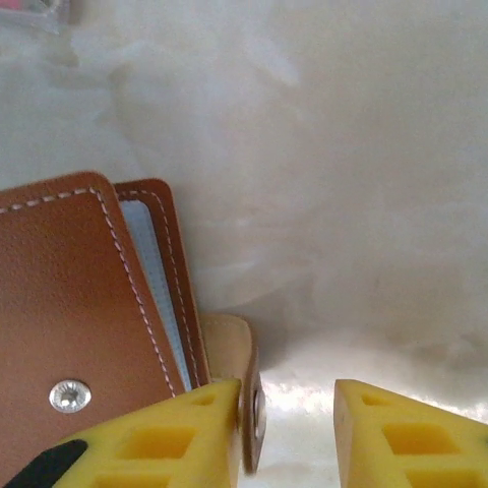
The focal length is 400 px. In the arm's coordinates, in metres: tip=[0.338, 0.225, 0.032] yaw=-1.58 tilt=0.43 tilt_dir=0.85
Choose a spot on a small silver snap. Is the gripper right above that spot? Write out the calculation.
Small silver snap: pixel (70, 395)
Going straight down, the gripper lands at: (314, 359)
Error right in the image ≈ -0.053 m
Error up in the image ≈ -0.002 m
Image right, in the arm's axes = (cos(yaw), sin(yaw)) = (cos(-1.58), sin(-1.58)) = (-0.009, -1.000)
Image up, in the arm's axes = (-sin(yaw), cos(yaw)) = (1.000, -0.009)
Move = error right * image right + error up * image up = -0.053 * (-0.009, -1.000) + (-0.002) * (1.000, -0.009) = (-0.002, 0.053) m
New position = tip + move = (0.338, 0.225) + (-0.002, 0.053) = (0.336, 0.278) m
Distance to move = sqrt((-0.002)^2 + 0.053^2) = 0.053 m
Lined up (within 0.02 m)? 0.053 >= 0.02, so no
